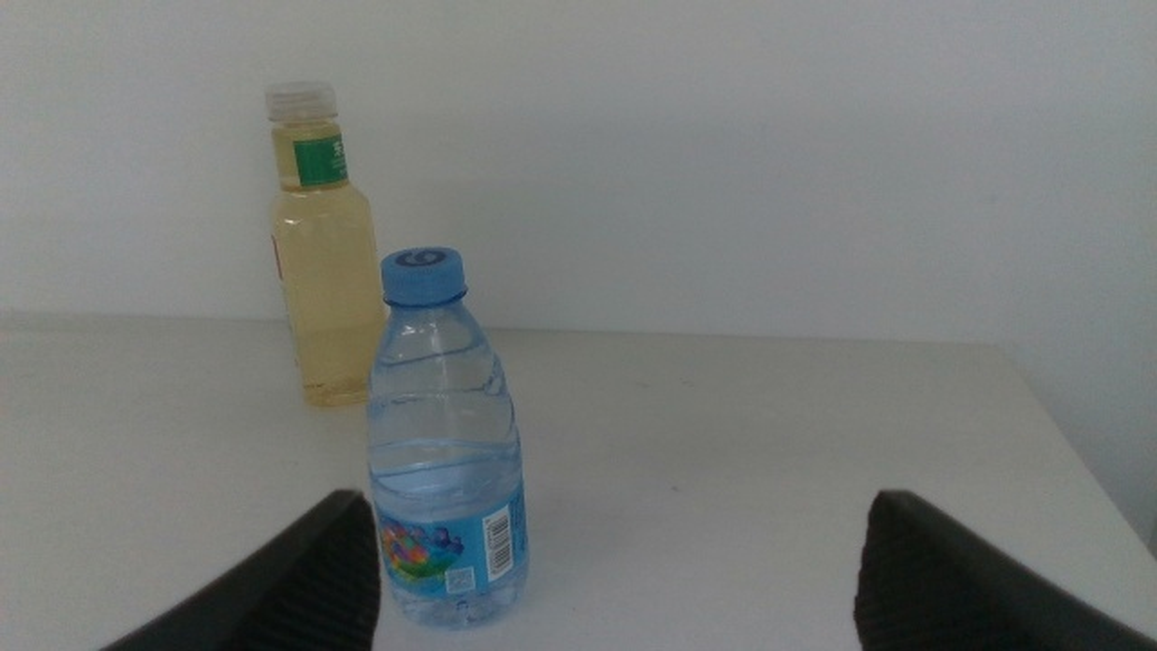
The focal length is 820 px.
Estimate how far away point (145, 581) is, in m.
0.39
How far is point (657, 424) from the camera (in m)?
0.52
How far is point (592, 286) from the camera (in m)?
0.65
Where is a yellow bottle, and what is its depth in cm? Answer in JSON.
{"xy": [322, 245], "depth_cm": 50.8}
